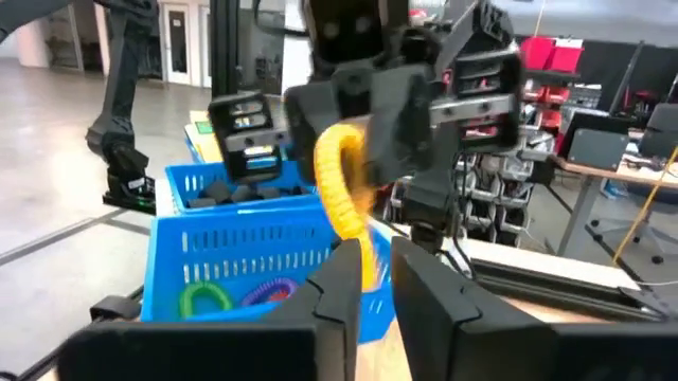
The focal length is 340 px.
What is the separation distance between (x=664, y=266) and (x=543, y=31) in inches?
123.52

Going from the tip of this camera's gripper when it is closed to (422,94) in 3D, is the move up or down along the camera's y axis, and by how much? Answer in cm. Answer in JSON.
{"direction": "up", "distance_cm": 6.9}

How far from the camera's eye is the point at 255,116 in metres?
0.212

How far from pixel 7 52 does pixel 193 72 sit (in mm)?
2784

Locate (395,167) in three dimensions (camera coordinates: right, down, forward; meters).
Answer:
(0.025, -0.012, 0.155)

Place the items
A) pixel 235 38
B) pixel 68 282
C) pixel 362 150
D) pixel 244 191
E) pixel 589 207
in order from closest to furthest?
pixel 362 150 < pixel 244 191 < pixel 235 38 < pixel 68 282 < pixel 589 207

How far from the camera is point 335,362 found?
45 mm

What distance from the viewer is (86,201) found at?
242.9cm

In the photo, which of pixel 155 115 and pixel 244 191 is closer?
pixel 244 191

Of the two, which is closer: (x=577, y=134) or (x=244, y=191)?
(x=244, y=191)

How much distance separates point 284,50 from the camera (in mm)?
5219

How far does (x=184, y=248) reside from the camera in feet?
0.785

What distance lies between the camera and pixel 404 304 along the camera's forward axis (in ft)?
0.288

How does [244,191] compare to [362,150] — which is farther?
[244,191]

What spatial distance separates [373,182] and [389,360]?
0.339 meters

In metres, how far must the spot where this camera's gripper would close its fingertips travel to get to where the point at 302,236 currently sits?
0.181

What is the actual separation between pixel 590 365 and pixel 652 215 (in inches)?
163.85

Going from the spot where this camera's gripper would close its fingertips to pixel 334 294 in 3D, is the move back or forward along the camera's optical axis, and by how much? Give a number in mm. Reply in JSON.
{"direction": "back", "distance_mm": 42}

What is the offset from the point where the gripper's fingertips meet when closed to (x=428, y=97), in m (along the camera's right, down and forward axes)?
(0.035, -0.068, 0.068)

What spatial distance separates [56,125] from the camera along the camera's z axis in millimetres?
4094

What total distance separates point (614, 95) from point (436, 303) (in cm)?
520.8

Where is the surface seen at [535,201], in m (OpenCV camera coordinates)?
(1.948, 0.084, 3.391)

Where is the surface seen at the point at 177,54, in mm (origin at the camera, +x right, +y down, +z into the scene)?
(-2616, -2226, 5432)

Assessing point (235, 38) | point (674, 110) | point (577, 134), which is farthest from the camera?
point (674, 110)

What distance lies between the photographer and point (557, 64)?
5.910 ft

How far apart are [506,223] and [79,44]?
21.449 ft

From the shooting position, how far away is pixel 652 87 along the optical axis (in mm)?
3884
